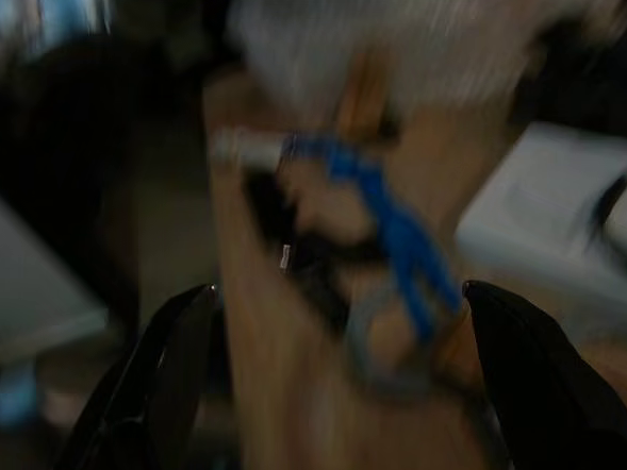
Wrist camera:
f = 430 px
1. i need the depth for the spot at pixel 567,124
around 10.5in
2. In this picture, how far from the camera is the spot at pixel 467,97?
around 13.4in
3. How far from the spot at pixel 504,296 is the spot at pixel 498,240?
around 5.5in
4. farther from camera: the spot at pixel 357,370 or the spot at pixel 138,416?
the spot at pixel 357,370
5. Which of these is closer to the viewer: the spot at pixel 498,240 or the spot at pixel 504,296?
the spot at pixel 504,296
